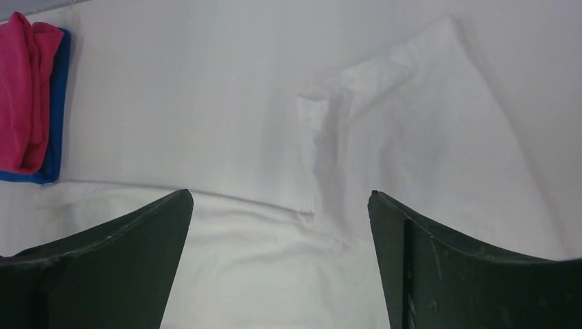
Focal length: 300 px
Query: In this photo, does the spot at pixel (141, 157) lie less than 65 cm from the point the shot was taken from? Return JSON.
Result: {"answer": true}
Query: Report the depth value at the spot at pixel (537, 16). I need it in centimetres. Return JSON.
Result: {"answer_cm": 20.7}
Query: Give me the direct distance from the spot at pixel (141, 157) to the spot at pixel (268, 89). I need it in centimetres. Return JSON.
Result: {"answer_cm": 18.6}
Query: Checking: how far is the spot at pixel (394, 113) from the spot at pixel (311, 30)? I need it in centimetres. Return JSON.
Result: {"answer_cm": 11.3}
